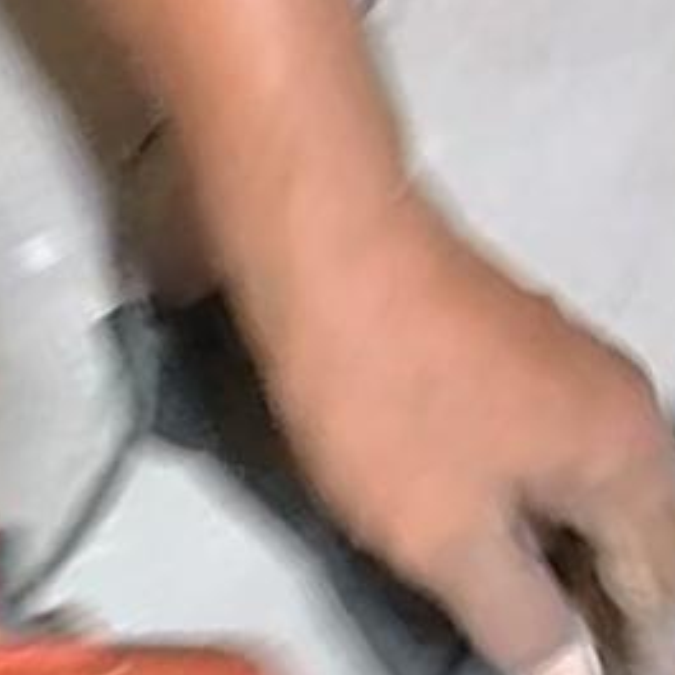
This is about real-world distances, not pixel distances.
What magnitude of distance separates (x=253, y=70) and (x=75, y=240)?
0.992ft

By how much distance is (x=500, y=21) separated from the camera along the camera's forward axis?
0.634 m

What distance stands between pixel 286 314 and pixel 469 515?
59mm

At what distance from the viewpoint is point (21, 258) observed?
62.6cm

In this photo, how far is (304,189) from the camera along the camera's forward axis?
34.5 cm

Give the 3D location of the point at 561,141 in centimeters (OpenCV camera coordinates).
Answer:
(8.9, -7.8, 63.3)

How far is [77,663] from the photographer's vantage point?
0.559 m

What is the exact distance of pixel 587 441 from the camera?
14.12 inches

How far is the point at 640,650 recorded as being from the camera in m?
0.404

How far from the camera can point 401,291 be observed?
350 millimetres

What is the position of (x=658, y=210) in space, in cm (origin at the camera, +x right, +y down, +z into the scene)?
(12.5, -5.0, 62.7)

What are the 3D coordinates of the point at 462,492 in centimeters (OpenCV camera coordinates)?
(2.7, 3.3, 35.2)

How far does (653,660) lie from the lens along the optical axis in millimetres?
405

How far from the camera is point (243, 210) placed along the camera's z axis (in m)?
0.348
